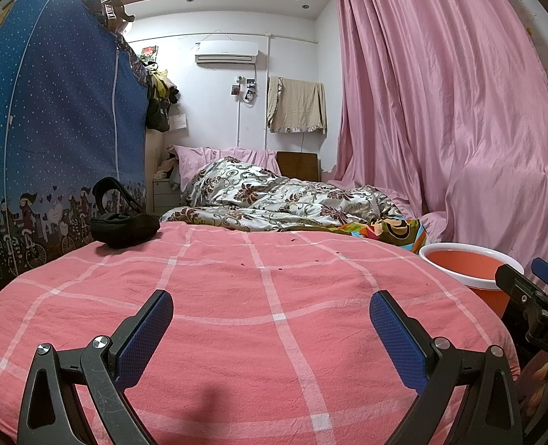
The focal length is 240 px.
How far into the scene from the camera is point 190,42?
229.9 cm

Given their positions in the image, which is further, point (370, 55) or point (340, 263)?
point (370, 55)

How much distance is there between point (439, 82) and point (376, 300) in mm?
1341

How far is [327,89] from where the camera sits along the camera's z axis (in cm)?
255.4

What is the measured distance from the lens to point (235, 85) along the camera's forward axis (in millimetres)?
2554

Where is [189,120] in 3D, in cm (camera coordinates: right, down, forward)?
(-101.8, -124.5, 252.8)

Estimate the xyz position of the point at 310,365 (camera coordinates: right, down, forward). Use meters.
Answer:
(0.023, 0.087, 0.121)

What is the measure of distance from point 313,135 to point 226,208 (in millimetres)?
1973

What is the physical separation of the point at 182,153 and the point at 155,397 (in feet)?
8.27

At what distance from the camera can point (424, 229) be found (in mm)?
853

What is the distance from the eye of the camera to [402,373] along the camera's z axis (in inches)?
2.67

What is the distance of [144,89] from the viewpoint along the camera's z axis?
1.55 m

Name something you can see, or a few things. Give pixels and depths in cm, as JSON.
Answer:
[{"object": "pink checked bedspread", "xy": [230, 311], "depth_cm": 18.5}]

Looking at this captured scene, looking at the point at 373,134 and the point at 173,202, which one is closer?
the point at 373,134

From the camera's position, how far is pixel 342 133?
2034 mm

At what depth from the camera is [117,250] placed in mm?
291

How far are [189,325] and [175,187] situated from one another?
2201 millimetres
